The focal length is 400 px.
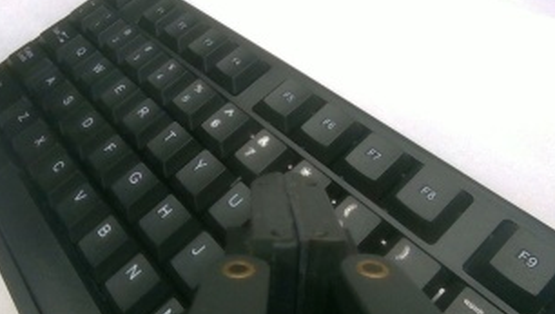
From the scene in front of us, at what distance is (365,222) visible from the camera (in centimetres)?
11.2

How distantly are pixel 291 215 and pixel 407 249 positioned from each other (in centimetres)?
4.1

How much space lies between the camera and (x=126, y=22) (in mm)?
185

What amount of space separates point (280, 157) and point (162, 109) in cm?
5.8

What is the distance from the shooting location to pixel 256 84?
153 mm

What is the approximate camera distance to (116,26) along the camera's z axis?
18.4 centimetres

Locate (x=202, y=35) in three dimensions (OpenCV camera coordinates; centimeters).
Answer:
(-3.3, -5.3, 17.5)

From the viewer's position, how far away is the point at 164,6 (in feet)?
0.606

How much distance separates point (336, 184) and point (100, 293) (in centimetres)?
8.2

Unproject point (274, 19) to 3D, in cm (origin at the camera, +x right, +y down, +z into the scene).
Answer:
(-0.2, -7.0, 20.4)

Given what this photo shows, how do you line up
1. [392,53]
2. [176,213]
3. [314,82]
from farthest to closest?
[392,53] → [314,82] → [176,213]

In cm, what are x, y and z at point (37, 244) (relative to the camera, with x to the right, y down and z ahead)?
(-8.2, 3.0, 12.7)

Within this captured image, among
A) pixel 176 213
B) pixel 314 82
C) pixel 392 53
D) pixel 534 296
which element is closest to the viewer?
pixel 534 296

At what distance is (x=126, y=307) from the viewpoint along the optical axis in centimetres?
10.9

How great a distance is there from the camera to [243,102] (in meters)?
0.149

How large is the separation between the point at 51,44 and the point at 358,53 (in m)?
0.146

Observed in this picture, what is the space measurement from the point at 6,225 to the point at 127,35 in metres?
0.096

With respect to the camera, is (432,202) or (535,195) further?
(535,195)

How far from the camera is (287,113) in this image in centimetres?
13.8

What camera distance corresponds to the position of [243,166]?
0.424ft

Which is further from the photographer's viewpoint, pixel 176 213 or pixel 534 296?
pixel 176 213

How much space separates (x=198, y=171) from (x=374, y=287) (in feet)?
0.264

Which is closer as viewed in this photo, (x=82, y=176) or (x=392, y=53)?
(x=82, y=176)
